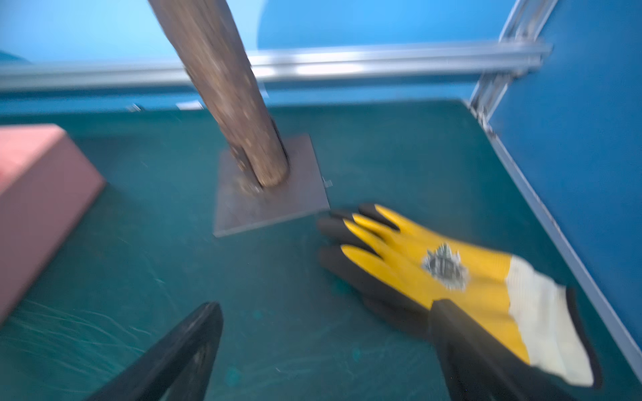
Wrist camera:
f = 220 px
What distance separates the point at [325, 251] from the camera?
(A) 438 mm
(B) 833 mm
(C) 230 mm
(D) 1585 mm

C

From where this photo was taken, how far away is the point at [291, 68]?
(A) 225 mm
(B) 391 mm
(C) 679 mm

B

depth from camera for the point at [483, 81]
(A) 238 mm
(B) 1256 mm
(C) 414 mm
(D) 721 mm

C

